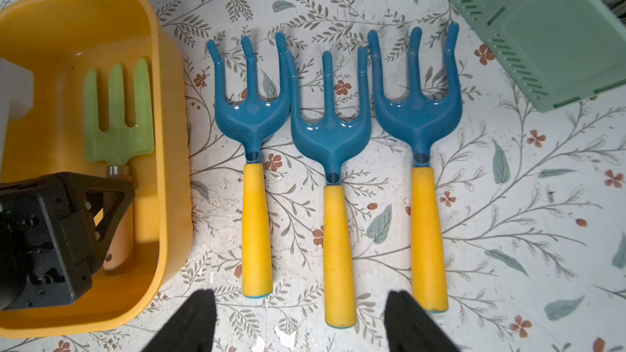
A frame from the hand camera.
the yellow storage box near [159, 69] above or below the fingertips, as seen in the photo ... above
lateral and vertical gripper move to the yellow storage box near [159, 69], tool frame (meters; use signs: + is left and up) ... [0.11, 0.04]
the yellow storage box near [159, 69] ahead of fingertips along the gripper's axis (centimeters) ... 16
